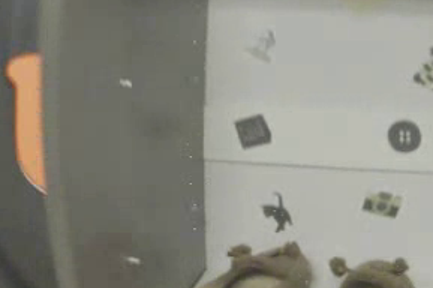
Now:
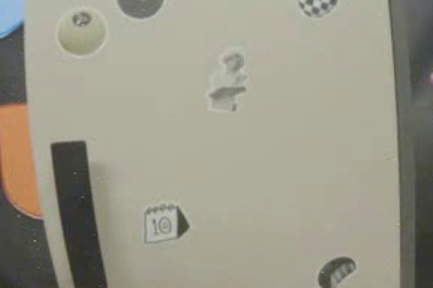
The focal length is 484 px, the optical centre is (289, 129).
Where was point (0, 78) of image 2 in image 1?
[25, 22]
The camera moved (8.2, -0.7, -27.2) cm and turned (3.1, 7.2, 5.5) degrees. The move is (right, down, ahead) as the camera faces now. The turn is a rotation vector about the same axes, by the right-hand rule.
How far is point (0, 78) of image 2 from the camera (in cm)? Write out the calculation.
Match in image 1: (25, 22)
Lens distortion: too large to triangulate
Depth ~ 105.0 cm
